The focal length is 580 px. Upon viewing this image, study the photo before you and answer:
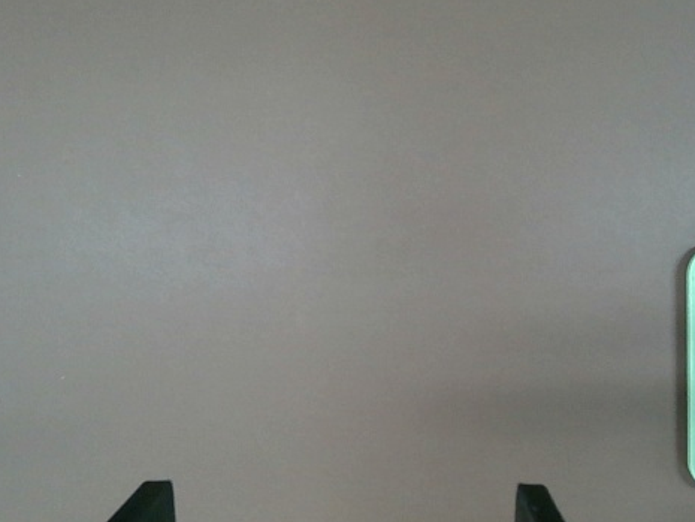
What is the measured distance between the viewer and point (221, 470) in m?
0.609

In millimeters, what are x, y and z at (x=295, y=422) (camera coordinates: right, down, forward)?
(-55, 171, 607)

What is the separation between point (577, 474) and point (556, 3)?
495 millimetres

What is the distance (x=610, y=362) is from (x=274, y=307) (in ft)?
1.182

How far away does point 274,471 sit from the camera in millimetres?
606

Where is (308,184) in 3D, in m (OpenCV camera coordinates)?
(-0.040, -0.078, 0.614)

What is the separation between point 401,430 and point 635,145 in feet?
1.270

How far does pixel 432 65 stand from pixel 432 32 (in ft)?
0.111

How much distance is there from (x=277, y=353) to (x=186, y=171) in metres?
0.213

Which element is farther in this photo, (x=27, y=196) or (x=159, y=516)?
(x=27, y=196)

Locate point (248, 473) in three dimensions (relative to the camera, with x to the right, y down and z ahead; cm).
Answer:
(-10.5, 22.6, 60.8)

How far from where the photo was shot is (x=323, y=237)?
612 millimetres

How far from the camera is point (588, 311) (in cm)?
59.5

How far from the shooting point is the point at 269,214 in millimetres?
615

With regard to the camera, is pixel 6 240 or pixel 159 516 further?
pixel 6 240

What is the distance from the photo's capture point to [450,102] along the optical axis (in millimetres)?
609

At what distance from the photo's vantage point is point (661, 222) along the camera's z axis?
593 millimetres

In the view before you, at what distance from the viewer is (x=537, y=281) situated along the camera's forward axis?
23.56 inches

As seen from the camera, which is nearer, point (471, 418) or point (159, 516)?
point (159, 516)

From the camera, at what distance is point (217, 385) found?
61.2 cm

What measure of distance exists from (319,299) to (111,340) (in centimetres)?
22.4
